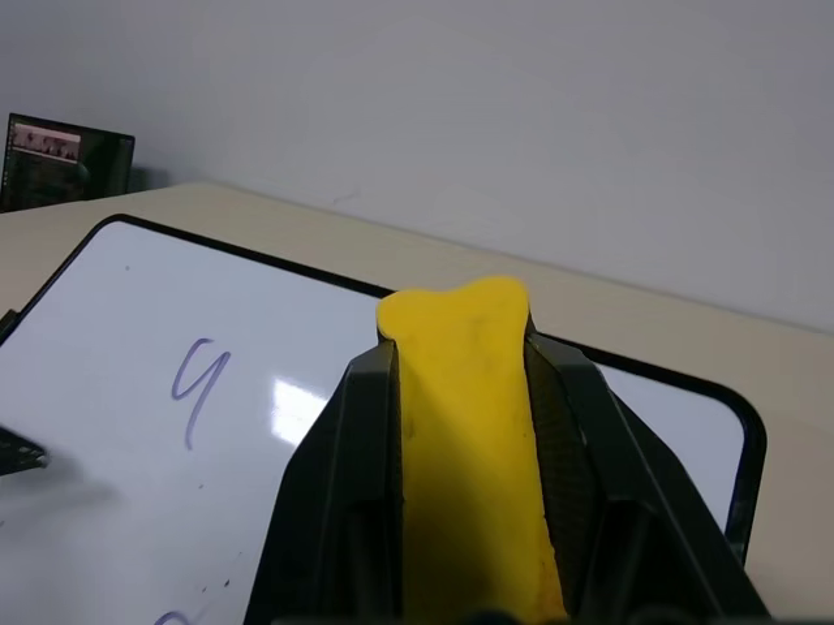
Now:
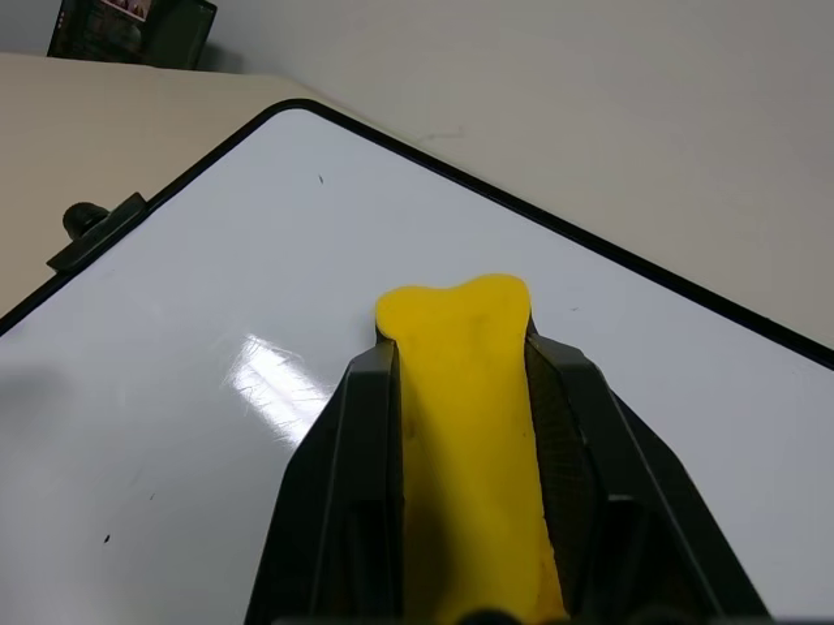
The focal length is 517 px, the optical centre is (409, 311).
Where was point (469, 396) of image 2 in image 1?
moved
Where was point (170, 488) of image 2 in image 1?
[86, 481]
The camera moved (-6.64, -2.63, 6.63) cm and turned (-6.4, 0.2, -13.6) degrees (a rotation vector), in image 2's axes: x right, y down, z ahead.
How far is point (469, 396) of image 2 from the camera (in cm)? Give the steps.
Match in image 1: it moved, so can't triangulate
Estimated depth: about 9.6 cm
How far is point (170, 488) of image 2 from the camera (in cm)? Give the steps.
Match in image 1: (86, 481)
Lens distortion: small
With the camera's turn undone = (86, 481) rotated by (6.4, -0.2, 13.6) degrees = (67, 342)
Disparity in y = 342 - 488 = -146 px
Pixels from centre = 342 - 311 = 31 px
Depth = (focal length * move down - pixels from centre * move ahead) / disparity = (517 * (-2.63) - 31 * 6.63) / (-146) = (-1359.71 - 205.53) / (-146) = -1565.24 / (-146) = 10.7 cm
